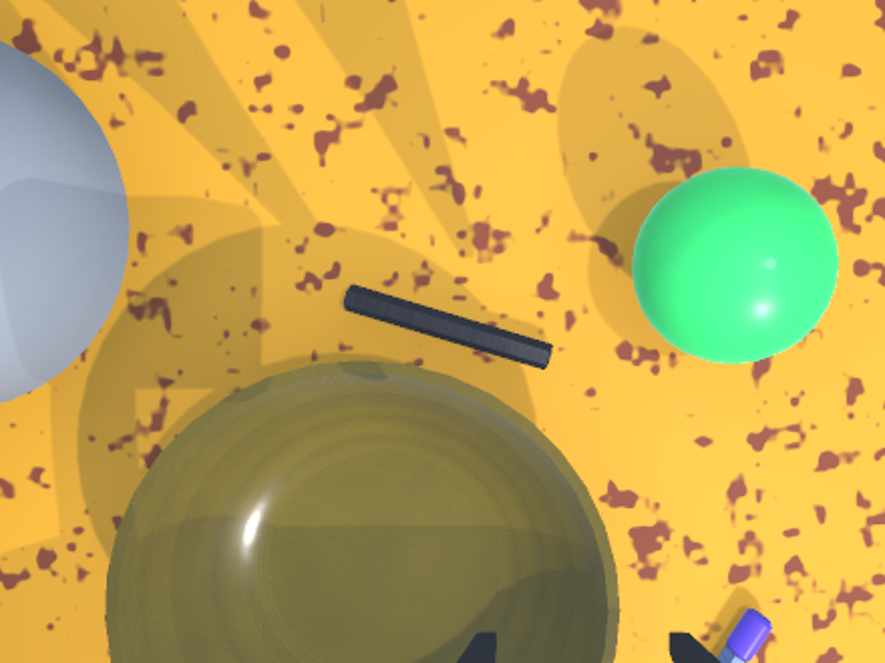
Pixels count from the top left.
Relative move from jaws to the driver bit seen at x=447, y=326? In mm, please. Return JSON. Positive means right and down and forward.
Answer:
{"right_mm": -32, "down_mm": -54, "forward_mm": 64}
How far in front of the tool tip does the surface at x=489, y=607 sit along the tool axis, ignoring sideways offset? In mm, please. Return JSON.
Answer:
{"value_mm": 65}
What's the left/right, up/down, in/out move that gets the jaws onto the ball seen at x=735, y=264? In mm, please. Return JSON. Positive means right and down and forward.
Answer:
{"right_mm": 35, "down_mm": -71, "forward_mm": 25}
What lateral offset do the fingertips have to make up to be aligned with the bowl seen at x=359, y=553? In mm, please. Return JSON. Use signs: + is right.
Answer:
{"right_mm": -58}
